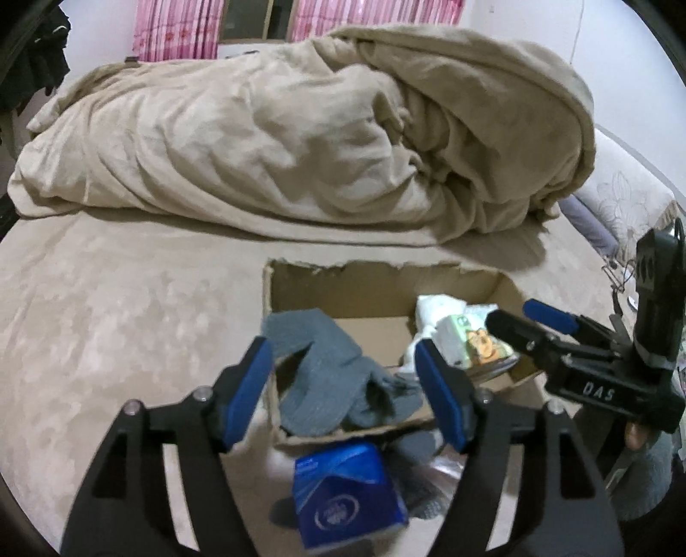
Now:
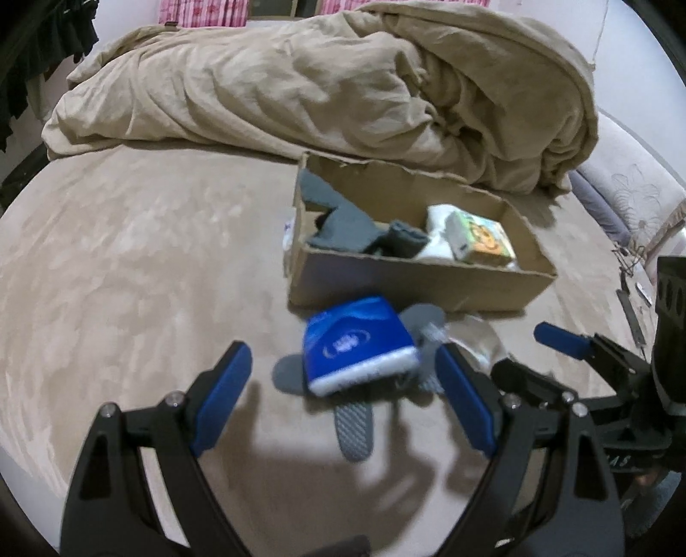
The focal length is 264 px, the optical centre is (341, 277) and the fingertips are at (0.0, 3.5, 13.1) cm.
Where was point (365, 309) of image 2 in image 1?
[352, 466]
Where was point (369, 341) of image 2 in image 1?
[358, 513]
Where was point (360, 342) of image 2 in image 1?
[349, 514]
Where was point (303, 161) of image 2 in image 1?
[267, 280]
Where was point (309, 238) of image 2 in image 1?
[284, 419]
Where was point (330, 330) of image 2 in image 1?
[319, 489]
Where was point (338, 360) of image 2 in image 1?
[329, 533]
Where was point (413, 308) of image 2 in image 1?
[403, 440]
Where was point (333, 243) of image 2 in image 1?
[311, 413]
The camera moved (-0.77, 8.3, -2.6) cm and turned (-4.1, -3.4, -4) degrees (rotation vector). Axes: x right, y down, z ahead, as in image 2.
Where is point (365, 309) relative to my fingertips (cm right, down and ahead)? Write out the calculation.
Same point in image 1: (352, 466)
Lens distortion: too large to triangulate
Estimated depth ≈ 15.8 cm
Right of the camera = (x - centre x) · depth / focal length = (365 - 341) · 15.8 / 264 = 1.4 cm
Down from the camera = (y - centre y) · depth / focal length = (309 - 277) · 15.8 / 264 = 1.9 cm
From the fingertips = (right, down, depth) - fingertips = (1.4, 1.9, 15.8) - (0.0, 3.5, 13.1) = (1.4, -1.6, 2.7) cm
Between the fingers? no
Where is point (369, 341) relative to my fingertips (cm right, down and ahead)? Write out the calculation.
Same point in image 1: (358, 513)
Lens distortion: too large to triangulate
Estimated depth ≈ 12.7 cm
Right of the camera = (x - centre x) · depth / focal length = (369 - 341) · 12.7 / 264 = 1.3 cm
Down from the camera = (y - centre y) · depth / focal length = (341 - 277) · 12.7 / 264 = 3.1 cm
From the fingertips = (right, down, depth) - fingertips = (1.3, 3.1, 12.7) - (0.0, 3.5, 13.1) = (1.3, -0.4, -0.4) cm
Between the fingers? yes
